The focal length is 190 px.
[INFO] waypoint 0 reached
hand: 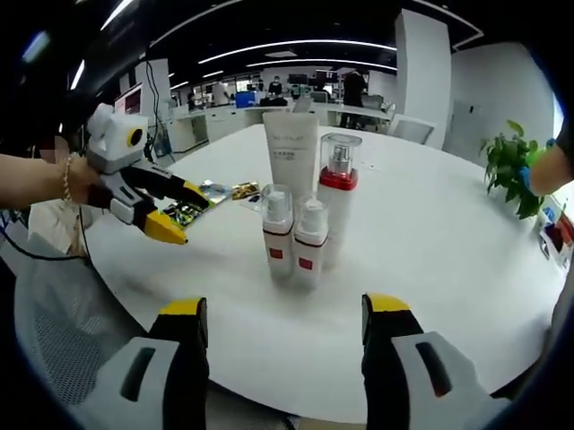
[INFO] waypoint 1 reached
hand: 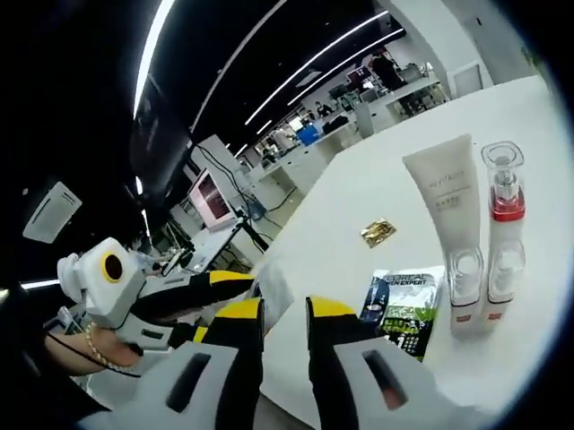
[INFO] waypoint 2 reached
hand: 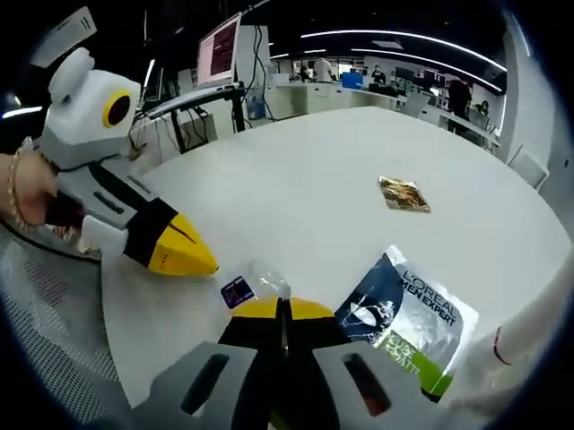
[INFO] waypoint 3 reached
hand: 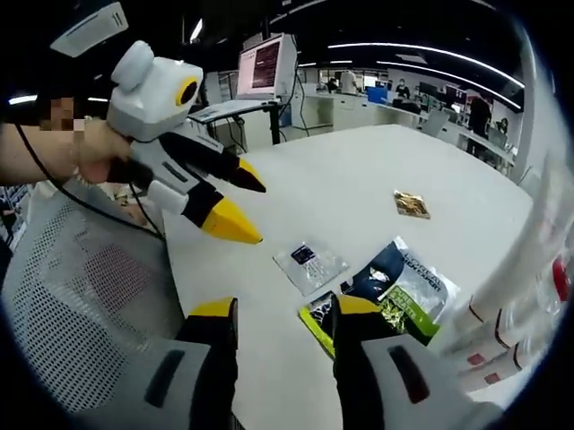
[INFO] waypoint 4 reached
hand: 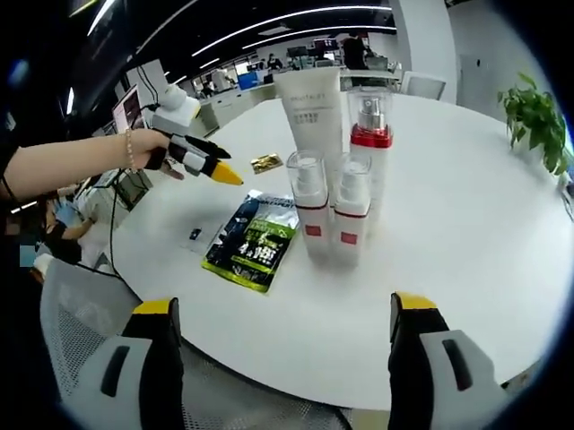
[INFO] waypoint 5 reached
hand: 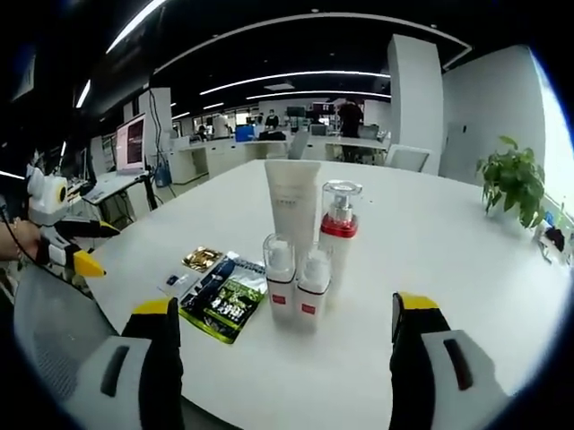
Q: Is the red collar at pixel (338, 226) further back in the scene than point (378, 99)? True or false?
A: False.
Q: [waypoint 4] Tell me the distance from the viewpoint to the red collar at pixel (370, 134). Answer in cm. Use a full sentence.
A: The distance from the camera to the red collar at pixel (370, 134) is 13.8 centimetres.
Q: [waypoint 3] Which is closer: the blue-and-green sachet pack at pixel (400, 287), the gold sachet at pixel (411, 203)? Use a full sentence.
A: Out of the blue-and-green sachet pack at pixel (400, 287) and the gold sachet at pixel (411, 203), closest to the camera is the blue-and-green sachet pack.
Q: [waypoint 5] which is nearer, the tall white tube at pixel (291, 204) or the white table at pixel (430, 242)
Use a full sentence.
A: Depth-wise, of the tall white tube at pixel (291, 204) and the white table at pixel (430, 242), the nearer is the tall white tube.
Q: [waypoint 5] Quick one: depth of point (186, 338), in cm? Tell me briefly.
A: The range from the camera to point (186, 338) is 19.1 centimetres.
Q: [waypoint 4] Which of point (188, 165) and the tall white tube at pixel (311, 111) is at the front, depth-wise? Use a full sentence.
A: Between point (188, 165) and the tall white tube at pixel (311, 111), the one closer to the camera is the tall white tube at pixel (311, 111).
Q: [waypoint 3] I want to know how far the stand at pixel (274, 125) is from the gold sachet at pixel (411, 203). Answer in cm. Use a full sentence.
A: distance from the stand at pixel (274, 125) to the gold sachet at pixel (411, 203) is roughly 65.2 centimetres
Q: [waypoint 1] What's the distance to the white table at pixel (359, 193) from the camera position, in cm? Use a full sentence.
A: Relative to the camera, the white table at pixel (359, 193) sits at a depth of 55.0 centimetres.
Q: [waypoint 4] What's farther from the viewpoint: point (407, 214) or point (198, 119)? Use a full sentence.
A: Seen from the camera, of point (407, 214) and point (198, 119) the further one is point (198, 119).
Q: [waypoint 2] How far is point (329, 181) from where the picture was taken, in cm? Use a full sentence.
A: From where the picture was taken, point (329, 181) is about 24.6 centimetres away.
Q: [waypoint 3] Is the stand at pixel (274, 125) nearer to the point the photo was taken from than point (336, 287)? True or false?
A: False.
